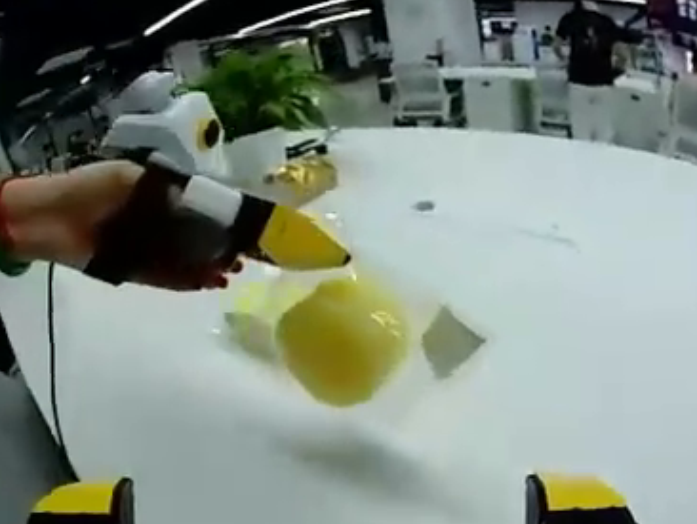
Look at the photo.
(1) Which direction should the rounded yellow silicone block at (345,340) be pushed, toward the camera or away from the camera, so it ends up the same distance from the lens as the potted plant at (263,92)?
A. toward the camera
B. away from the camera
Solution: B
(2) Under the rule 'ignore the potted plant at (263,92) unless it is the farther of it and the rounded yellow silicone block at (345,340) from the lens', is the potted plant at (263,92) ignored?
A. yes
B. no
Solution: B
